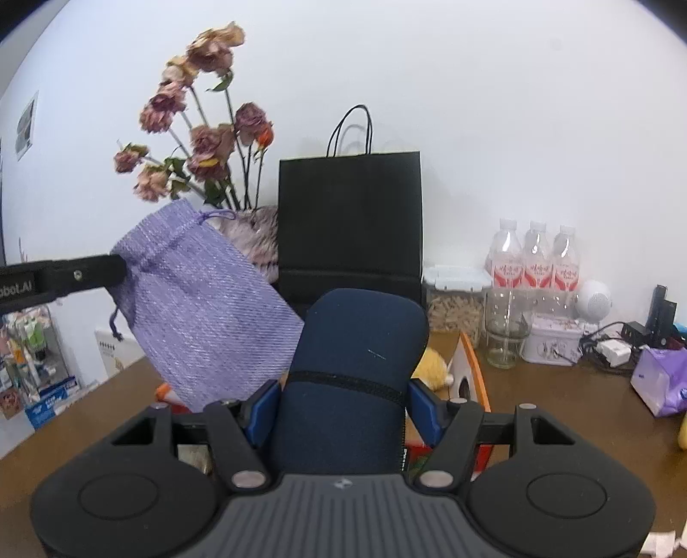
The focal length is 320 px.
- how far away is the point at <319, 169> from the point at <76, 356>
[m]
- 1.573 meters
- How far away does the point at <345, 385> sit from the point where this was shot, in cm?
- 12.9 centimeters
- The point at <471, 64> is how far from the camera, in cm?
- 44.6 centimeters
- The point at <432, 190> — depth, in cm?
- 55.9 centimeters
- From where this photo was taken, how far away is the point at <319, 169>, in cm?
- 50.7 centimeters
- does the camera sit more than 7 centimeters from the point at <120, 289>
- yes
